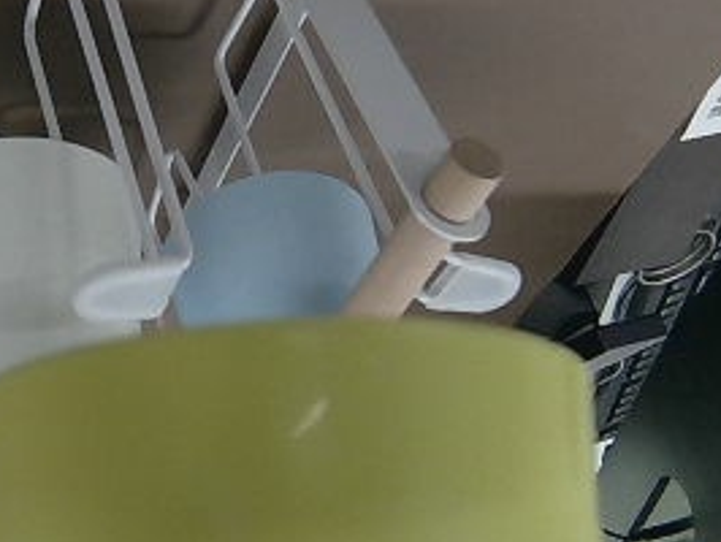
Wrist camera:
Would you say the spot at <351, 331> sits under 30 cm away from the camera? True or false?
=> True.
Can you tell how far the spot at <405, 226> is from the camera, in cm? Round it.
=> 29 cm.
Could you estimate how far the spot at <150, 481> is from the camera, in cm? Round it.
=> 11 cm.
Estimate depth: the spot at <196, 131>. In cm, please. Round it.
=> 49 cm.
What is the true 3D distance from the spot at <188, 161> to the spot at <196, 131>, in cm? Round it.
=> 2 cm.
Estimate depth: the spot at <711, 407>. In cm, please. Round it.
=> 75 cm.
